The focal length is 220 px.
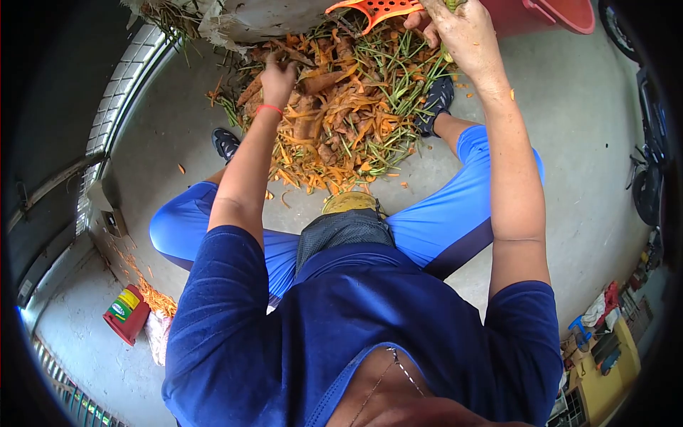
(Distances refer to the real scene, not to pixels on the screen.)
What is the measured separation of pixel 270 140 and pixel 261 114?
5.2cm

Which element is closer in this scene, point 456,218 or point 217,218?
point 217,218

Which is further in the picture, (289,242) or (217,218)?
(289,242)

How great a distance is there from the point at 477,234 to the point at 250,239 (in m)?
0.348

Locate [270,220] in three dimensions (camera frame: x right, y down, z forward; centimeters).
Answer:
(-30.4, 2.7, 88.5)

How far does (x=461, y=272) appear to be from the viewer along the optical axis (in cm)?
102.8

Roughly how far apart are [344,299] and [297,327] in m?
0.057

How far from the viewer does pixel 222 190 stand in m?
0.284

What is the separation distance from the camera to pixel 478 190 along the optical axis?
11.33 inches

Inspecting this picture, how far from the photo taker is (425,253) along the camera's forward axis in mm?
379

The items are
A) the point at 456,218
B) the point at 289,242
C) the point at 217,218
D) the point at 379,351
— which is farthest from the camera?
the point at 289,242

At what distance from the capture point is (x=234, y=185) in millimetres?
284

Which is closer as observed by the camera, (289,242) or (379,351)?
(379,351)

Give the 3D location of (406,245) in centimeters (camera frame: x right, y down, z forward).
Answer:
(12.2, 6.0, 40.8)

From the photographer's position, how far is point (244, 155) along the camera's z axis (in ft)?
0.992

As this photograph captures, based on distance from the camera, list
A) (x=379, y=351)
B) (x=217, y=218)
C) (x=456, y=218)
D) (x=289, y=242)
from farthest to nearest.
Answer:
(x=289, y=242) → (x=456, y=218) → (x=217, y=218) → (x=379, y=351)

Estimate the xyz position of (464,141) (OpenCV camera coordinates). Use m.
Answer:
(0.245, -0.148, 0.375)

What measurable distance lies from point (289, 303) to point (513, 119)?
0.297m

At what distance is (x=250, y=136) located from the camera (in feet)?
1.057

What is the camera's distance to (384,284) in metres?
0.244

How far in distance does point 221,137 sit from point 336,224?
23.77 inches

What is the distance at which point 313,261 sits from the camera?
0.391m

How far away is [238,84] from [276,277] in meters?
0.683
